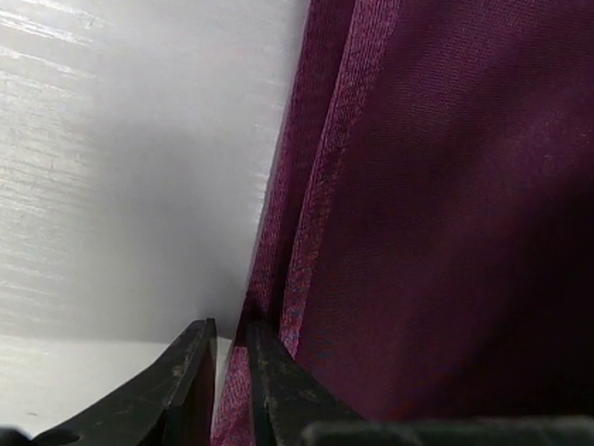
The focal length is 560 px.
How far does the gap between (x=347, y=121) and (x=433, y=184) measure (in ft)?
0.092

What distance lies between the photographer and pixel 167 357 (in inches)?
4.30

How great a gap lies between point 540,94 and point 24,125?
114 mm

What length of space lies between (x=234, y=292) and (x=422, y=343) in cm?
5.7

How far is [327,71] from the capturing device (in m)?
0.119

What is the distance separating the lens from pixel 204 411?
121 millimetres

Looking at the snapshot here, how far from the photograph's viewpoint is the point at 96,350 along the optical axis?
0.141 metres

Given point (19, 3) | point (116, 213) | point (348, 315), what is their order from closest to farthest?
1. point (19, 3)
2. point (116, 213)
3. point (348, 315)

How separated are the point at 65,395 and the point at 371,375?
0.087 m

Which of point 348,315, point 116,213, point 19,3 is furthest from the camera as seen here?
point 348,315

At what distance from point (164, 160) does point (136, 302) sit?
0.127 ft

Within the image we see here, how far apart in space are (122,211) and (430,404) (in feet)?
0.358

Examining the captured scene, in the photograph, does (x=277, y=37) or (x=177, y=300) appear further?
(x=177, y=300)

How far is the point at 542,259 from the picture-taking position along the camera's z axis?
0.149m

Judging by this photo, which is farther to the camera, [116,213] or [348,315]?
[348,315]

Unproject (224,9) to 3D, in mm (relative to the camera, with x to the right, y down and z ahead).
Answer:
(-15, -42, 112)

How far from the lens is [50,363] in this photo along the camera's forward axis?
0.140m

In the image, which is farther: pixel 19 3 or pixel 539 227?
pixel 539 227

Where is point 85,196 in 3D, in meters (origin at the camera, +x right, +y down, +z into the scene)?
(-0.048, -0.006, 0.123)

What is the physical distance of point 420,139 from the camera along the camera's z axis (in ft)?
0.429

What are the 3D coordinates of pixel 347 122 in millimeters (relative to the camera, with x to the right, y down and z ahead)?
(11, -22, 125)

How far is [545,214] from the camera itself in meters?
0.144

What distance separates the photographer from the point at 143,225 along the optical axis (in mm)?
128
